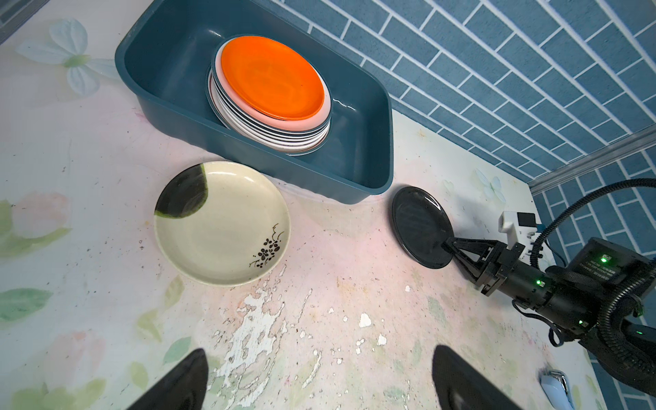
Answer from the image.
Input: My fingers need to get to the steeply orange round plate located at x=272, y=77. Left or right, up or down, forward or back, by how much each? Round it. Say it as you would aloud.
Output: six centimetres to the left / twelve centimetres up / thirty-three centimetres forward
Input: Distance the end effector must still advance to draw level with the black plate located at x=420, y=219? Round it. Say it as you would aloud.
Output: thirty-three centimetres
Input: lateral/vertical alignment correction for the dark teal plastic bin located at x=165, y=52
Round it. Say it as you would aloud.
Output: twenty centimetres to the left / fourteen centimetres up
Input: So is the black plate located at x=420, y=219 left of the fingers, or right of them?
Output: right
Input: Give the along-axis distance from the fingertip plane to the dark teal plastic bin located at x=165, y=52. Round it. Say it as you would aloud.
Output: thirty-one centimetres
